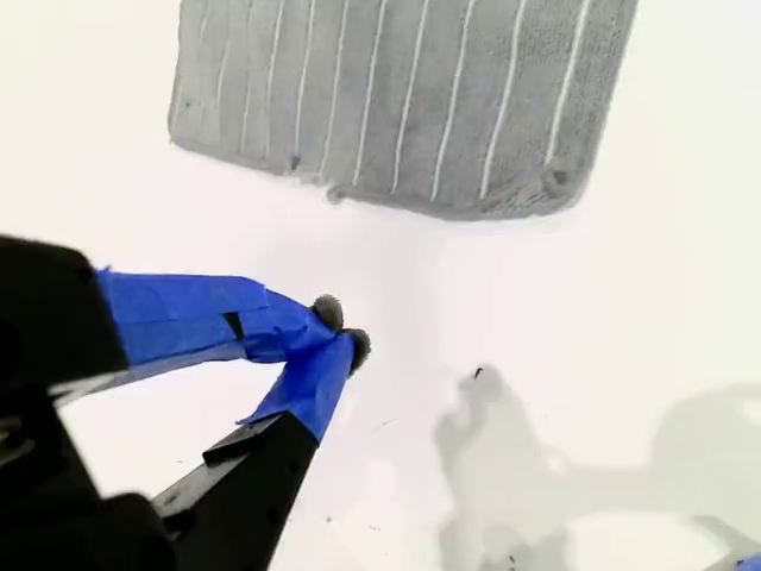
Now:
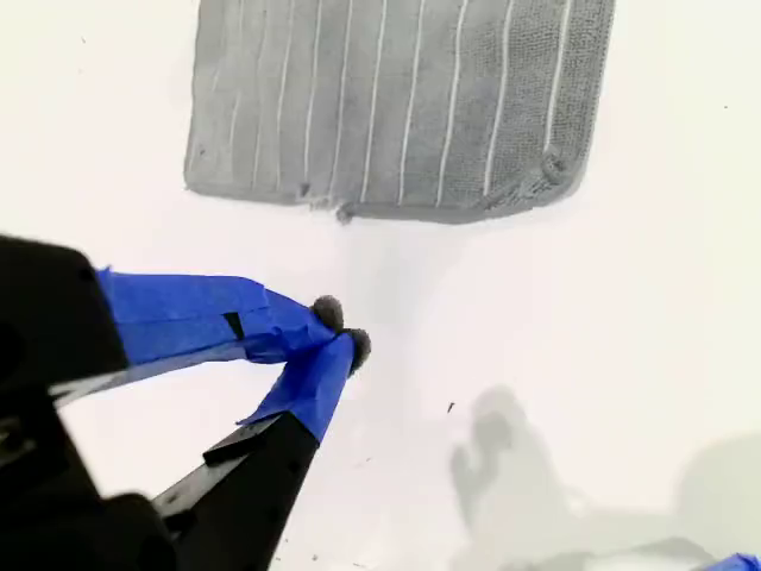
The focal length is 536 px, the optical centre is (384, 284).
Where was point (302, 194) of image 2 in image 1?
[292, 167]
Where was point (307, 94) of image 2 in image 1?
[302, 57]
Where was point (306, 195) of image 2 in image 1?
[295, 169]
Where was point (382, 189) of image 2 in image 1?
[375, 174]
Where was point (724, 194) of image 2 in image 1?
out of view
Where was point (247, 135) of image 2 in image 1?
[236, 93]
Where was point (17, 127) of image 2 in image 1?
out of view
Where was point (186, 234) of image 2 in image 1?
[167, 193]
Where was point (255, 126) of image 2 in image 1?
[244, 85]
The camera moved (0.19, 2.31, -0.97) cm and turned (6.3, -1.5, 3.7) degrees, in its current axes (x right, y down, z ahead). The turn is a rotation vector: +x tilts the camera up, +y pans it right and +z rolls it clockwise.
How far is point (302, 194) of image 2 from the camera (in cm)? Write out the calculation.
Match in image 1: (292, 167)
Lens distortion: small
Without the rotation = (292, 167) rotated by (-6.3, 1.5, -3.7) degrees = (303, 233)
Parallax in y = 233 - 194 = 39 px
Pixels from centre = 233 - 284 = -51 px
Depth = (focal length × move down - pixels from centre × move ahead) / parallax = (536 × 2.31 - (-51) × (-0.97)) / 39 = (1238.16 - 49.47) / 39 = 1188.69 / 39 = 30.5 cm
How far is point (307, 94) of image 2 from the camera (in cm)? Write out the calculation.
Match in image 1: (302, 57)
Lens distortion: small
Without the rotation = (302, 57) rotated by (-6.3, 1.5, -3.7) degrees = (307, 129)
Parallax in y = 129 - 94 = 35 px
Pixels from centre = 129 - 284 = -155 px
Depth = (focal length × move down - pixels from centre × move ahead) / parallax = (536 × 2.31 - (-155) × (-0.97)) / 35 = (1238.16 - 150.35) / 35 = 1087.81 / 35 = 31.1 cm
